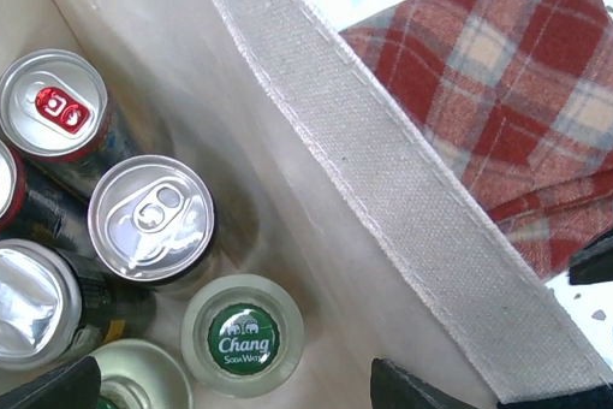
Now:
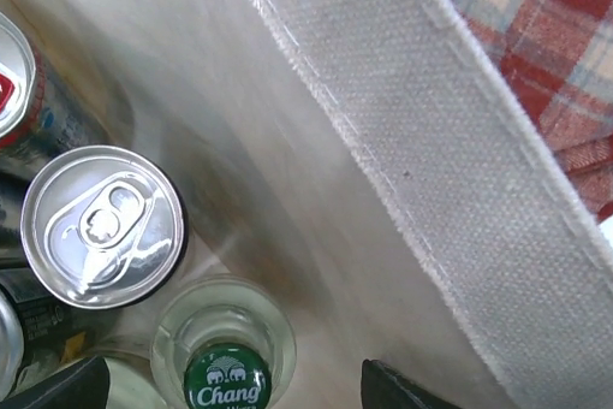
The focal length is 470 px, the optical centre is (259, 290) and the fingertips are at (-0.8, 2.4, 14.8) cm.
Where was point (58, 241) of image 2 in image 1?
[115, 226]
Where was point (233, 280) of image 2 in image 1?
[253, 274]
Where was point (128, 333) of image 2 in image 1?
[159, 339]
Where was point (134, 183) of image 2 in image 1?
[177, 185]
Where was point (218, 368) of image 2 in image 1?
[236, 323]
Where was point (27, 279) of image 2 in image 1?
[85, 264]
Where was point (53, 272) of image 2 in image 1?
[110, 251]
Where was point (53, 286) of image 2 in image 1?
[109, 263]
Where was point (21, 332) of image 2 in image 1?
[80, 299]
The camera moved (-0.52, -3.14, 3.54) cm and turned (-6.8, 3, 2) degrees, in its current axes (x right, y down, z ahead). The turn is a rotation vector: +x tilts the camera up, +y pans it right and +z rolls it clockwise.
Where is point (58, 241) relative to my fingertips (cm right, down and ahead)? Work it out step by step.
Match in image 1: (115, 226)
Lens distortion: small
Without the rotation = (115, 226) rotated by (6.8, -3, -2) degrees = (81, 172)
Shift in y = 172 - 241 = -69 px
Pixels from centre = 172 - 290 = -118 px
Depth = (focal length * move down - pixels from centre * move ahead) / shift = (470 * (-3.14) - (-118) * 3.54) / (-69) = (-1475.8 - (-417.72)) / (-69) = -1058.08 / (-69) = 15.3 cm
Right of the camera = (x - centre x) * depth / focal length = (58 - 259) * 15.3 / 470 = -6.5 cm
Down from the camera = (y - centre y) * depth / focal length = (241 - 290) * 15.3 / 470 = -1.6 cm
Offset = (right, down, depth) - fingertips = (-6.5, -1.6, 15.3) - (-0.8, 2.4, 14.8) = (-5.7, -4.0, 0.5) cm
Is that point where the fingertips would close? no
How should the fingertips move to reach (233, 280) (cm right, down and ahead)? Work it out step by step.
Match in image 1: (253, 274)
Lens distortion: small
Without the rotation = (253, 274) rotated by (6.8, -3, -2) degrees = (227, 218)
Shift in y = 218 - 280 = -62 px
Pixels from centre = 218 - 290 = -72 px
Depth = (focal length * move down - pixels from centre * move ahead) / shift = (470 * (-3.14) - (-72) * 3.54) / (-62) = (-1475.8 - (-254.88)) / (-62) = -1220.92 / (-62) = 19.7 cm
Right of the camera = (x - centre x) * depth / focal length = (233 - 259) * 19.7 / 470 = -1.1 cm
Down from the camera = (y - centre y) * depth / focal length = (280 - 290) * 19.7 / 470 = -0.4 cm
Offset = (right, down, depth) - fingertips = (-1.1, -0.4, 19.7) - (-0.8, 2.4, 14.8) = (-0.3, -2.8, 4.9) cm
Is that point where the fingertips would close? no
